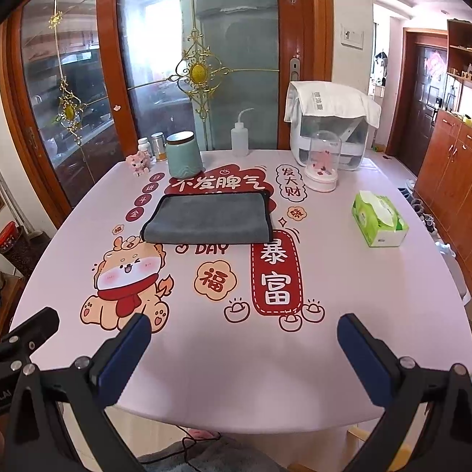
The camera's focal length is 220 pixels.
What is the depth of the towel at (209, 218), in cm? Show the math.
True span ≈ 30.0 cm
Edge pixels: (145, 222), (270, 215)
Span in the image = sqrt((270 - 145)^2 + (222 - 215)^2) = 125 px
Distance = focal length * true span / span in the image = 220 * 30.0 / 125 = 52.8 cm
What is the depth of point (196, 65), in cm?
58.9
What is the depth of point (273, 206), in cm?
56.5
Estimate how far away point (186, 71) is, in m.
0.610
